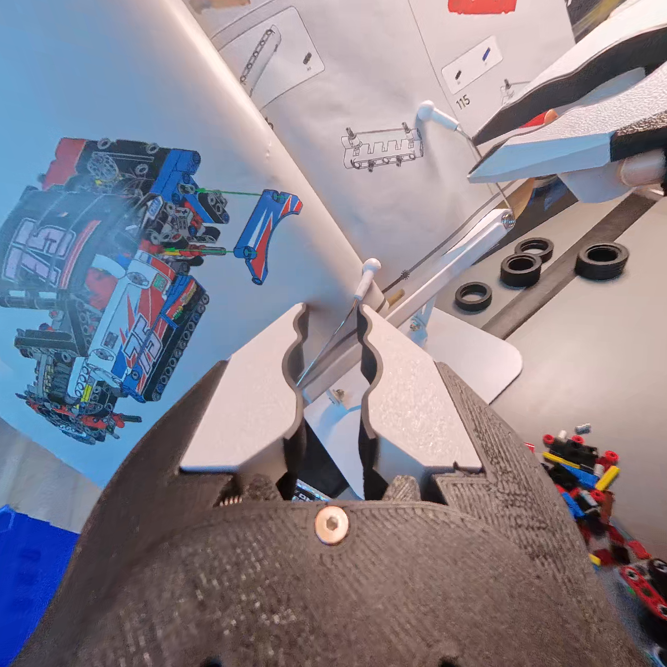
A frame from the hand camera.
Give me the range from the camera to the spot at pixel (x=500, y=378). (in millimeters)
Roughly 288mm.

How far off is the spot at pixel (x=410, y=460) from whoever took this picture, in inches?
Roughly 2.6in.

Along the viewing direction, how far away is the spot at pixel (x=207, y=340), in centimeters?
Roughly 14.0cm.

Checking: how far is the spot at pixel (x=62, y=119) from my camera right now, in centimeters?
Roughly 10.8cm.

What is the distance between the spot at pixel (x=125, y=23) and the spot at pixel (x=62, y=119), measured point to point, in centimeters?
Roughly 4.3cm.

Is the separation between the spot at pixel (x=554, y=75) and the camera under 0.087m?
No.

